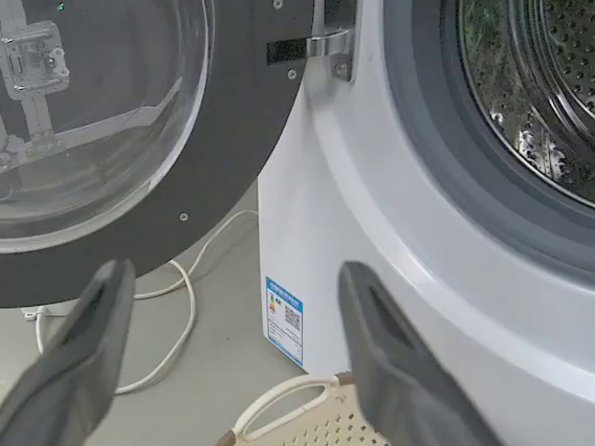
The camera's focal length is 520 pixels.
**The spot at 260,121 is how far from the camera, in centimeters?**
Looks like 43.5 cm.

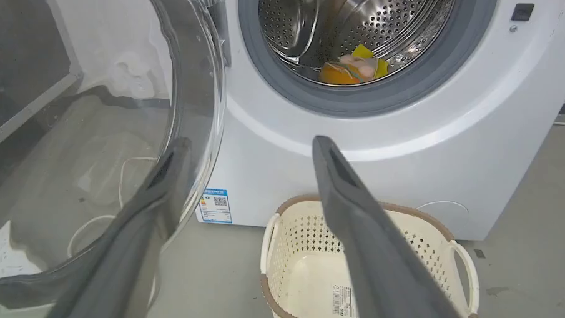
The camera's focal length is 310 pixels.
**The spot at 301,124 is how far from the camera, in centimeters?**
Looks like 53.4 cm.

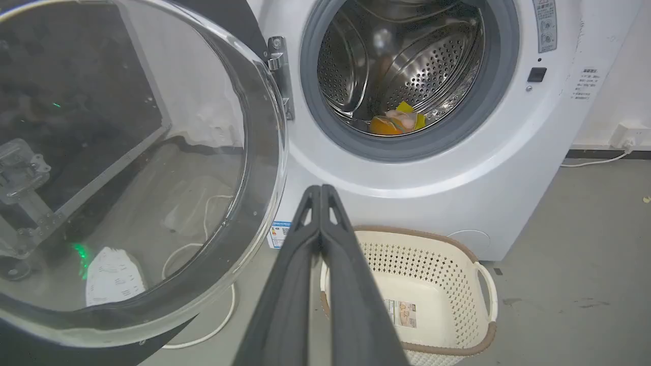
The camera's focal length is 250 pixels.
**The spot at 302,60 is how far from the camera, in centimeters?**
Looks like 40.8 cm.

